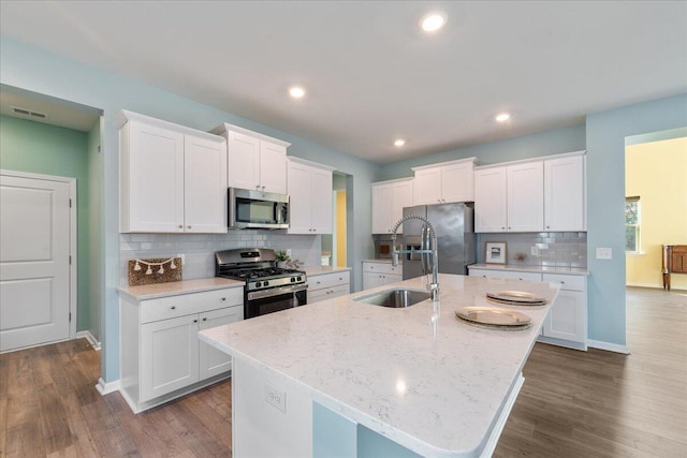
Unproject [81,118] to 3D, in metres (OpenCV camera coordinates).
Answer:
(-3.02, -1.27, 3.45)

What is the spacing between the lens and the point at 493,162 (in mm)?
4492

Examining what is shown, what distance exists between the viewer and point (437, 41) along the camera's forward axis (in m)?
2.18

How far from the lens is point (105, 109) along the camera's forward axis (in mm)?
2600

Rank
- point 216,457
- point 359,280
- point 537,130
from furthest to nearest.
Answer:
point 359,280 → point 537,130 → point 216,457

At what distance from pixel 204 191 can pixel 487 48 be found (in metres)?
2.70

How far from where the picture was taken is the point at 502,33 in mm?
2102

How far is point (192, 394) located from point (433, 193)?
394 centimetres

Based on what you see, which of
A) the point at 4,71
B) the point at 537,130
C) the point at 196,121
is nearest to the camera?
the point at 4,71

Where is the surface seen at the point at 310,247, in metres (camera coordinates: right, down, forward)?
(-0.49, 0.27, 4.49)

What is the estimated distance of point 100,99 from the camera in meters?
2.57

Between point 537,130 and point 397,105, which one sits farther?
point 537,130

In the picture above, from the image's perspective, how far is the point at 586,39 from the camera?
7.05ft

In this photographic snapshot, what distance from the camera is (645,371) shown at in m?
2.84

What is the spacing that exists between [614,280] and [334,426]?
3935 mm

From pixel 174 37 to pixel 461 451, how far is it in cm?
278

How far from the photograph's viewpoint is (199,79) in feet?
8.94

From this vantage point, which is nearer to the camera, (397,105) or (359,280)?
(397,105)

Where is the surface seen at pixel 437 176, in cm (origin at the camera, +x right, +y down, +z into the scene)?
(145, -81, 464)

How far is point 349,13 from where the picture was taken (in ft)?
6.31

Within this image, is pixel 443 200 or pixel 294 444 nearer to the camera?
pixel 294 444

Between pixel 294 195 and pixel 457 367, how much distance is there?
10.6 feet

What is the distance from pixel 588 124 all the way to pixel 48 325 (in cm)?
693
